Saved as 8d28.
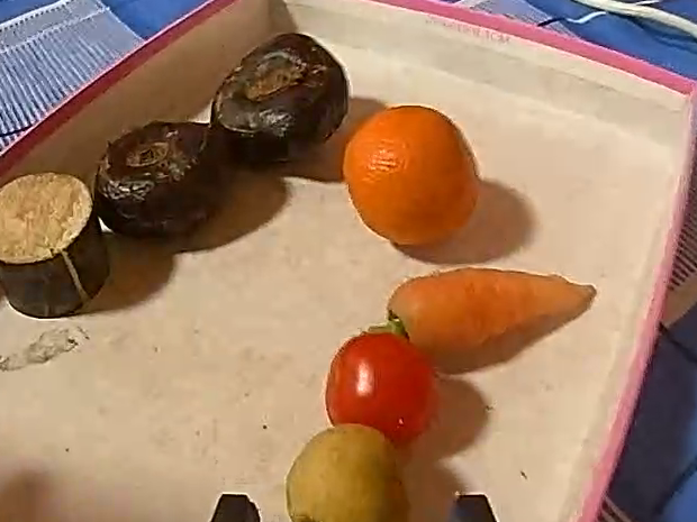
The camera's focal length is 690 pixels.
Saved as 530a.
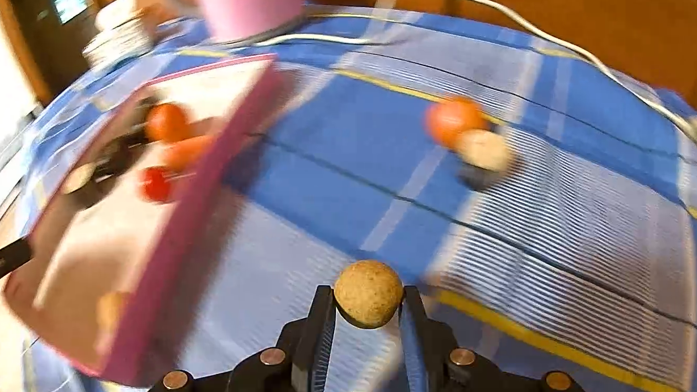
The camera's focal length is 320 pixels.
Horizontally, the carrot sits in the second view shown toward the left.
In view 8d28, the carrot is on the right.
